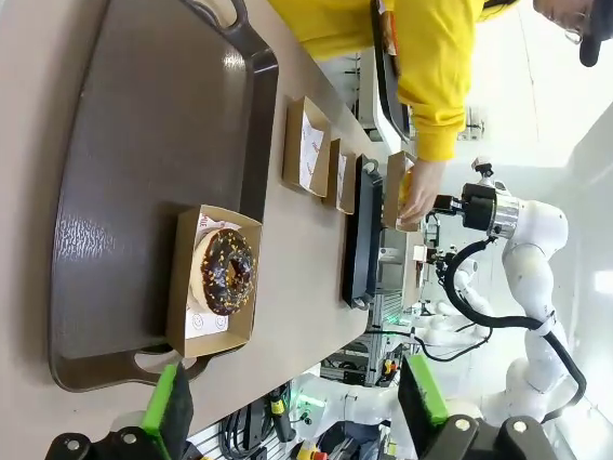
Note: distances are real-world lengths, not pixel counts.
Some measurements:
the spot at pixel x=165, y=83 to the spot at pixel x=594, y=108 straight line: 4.78 m
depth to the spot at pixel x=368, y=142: 1.12 m
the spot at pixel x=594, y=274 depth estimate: 3.08 m
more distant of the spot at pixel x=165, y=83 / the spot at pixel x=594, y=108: the spot at pixel x=594, y=108
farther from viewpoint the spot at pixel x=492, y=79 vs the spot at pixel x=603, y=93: the spot at pixel x=492, y=79
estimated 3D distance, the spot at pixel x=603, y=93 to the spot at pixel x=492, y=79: 1.43 m
